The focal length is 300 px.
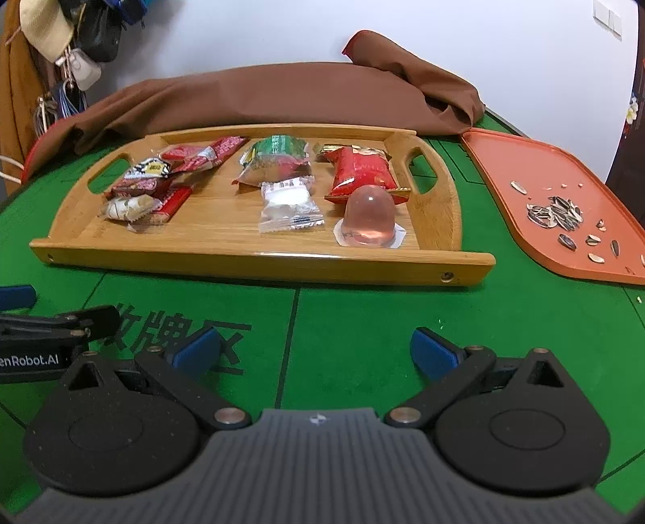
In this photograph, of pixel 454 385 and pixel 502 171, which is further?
pixel 502 171

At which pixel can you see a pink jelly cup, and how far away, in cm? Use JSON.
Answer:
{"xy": [369, 219], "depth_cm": 19.1}

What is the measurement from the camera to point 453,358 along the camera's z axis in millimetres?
92

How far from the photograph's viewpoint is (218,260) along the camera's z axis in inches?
6.83

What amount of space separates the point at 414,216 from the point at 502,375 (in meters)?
0.164

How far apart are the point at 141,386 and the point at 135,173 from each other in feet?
0.846

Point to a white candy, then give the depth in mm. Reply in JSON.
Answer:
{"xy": [288, 206], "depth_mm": 208}

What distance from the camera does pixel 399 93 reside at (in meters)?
0.428

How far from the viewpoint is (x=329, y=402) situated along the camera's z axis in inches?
5.14

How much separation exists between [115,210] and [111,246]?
57 mm

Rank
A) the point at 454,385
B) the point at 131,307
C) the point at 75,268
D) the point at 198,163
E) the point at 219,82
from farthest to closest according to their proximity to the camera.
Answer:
the point at 219,82 → the point at 198,163 → the point at 75,268 → the point at 131,307 → the point at 454,385

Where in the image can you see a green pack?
(277,150)

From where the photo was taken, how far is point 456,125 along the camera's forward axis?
1.317 ft

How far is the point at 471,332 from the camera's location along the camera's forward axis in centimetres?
15.8

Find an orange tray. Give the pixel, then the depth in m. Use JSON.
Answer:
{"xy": [520, 193], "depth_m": 0.283}

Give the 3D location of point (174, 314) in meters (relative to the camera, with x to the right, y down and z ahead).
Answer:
(-0.088, 0.035, 0.168)

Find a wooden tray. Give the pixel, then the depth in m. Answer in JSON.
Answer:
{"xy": [249, 264], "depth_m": 0.174}

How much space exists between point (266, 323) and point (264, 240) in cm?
6.2

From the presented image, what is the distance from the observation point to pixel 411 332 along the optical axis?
160 mm

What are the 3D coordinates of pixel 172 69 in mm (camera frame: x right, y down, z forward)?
(-504, -650, 803)

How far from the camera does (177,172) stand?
246mm

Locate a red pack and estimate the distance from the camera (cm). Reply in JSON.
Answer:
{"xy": [363, 171], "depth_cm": 21.7}

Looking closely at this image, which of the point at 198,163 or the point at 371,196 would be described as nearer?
the point at 371,196
